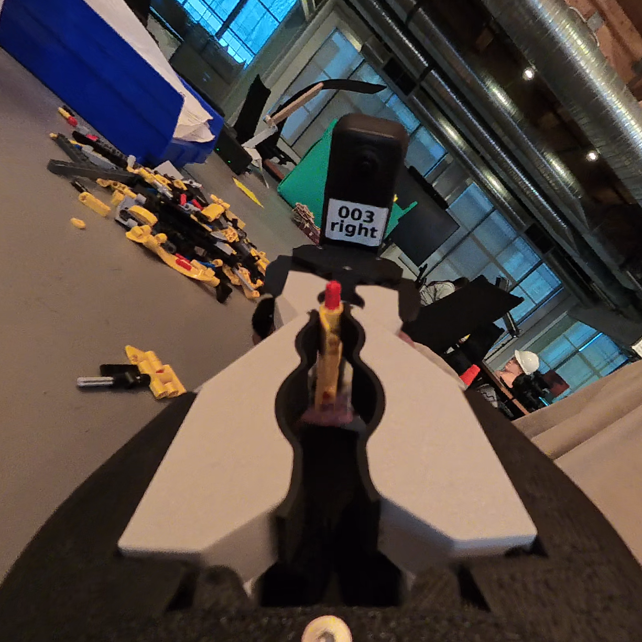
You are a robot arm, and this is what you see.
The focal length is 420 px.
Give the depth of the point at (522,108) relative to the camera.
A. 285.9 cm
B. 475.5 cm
B
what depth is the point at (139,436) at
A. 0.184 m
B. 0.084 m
B
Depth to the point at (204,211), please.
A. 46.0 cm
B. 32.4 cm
A
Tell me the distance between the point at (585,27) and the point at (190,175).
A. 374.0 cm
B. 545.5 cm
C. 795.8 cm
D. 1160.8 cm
A
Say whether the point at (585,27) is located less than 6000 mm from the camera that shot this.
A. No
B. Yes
B
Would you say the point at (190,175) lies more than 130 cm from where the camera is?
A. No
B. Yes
A
